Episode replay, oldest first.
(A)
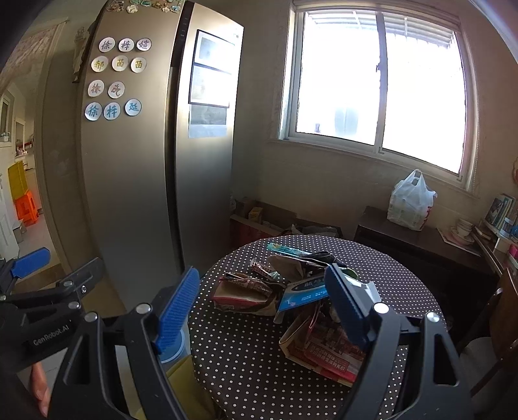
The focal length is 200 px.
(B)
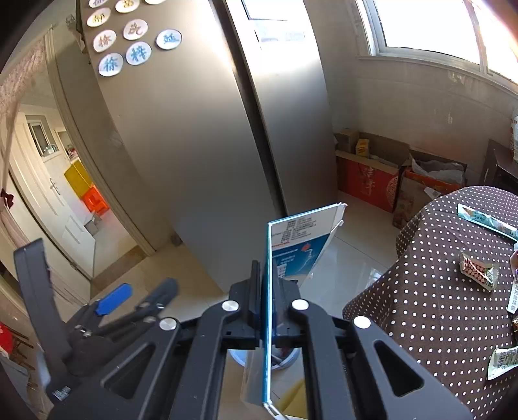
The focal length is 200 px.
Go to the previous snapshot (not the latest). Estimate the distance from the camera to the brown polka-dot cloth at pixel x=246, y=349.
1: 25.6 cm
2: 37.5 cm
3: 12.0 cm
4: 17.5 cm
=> 1
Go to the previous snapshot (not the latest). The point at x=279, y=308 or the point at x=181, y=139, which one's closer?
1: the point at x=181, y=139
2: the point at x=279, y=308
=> 2
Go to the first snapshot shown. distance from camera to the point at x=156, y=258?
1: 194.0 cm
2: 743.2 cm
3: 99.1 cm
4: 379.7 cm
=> 3
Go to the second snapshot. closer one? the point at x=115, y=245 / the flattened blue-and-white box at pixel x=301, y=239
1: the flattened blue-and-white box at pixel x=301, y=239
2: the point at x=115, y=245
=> 1
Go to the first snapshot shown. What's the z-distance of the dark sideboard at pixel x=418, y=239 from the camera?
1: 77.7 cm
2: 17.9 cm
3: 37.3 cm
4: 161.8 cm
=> 1
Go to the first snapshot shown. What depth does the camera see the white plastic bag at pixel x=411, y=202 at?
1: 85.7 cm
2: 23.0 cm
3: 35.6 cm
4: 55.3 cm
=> 1
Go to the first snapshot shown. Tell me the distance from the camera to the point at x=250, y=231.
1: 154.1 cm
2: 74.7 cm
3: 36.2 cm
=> 1
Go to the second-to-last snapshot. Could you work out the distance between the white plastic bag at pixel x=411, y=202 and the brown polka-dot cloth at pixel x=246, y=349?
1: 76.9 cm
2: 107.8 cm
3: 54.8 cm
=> 2
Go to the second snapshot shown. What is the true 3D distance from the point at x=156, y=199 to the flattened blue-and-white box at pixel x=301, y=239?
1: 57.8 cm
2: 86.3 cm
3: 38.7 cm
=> 1
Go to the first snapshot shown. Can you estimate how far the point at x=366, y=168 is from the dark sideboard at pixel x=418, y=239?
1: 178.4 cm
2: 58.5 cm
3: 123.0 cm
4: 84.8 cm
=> 2
